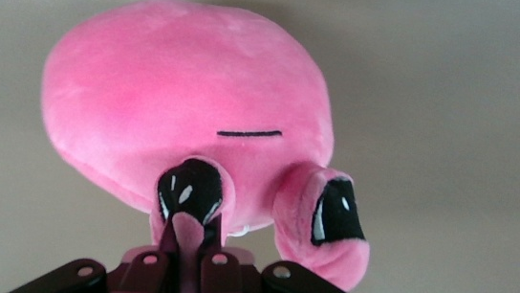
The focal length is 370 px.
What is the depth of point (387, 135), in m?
0.383
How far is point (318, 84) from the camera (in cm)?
24.4
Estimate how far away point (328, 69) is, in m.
0.359
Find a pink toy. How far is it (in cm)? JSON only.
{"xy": [187, 106], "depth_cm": 17.9}
